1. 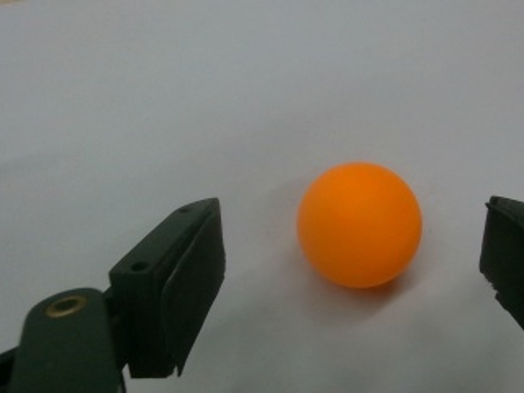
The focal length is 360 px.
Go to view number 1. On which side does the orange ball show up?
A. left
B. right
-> B
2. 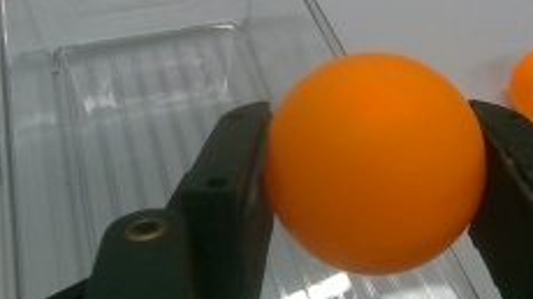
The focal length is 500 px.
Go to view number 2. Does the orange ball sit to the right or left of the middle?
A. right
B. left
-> A
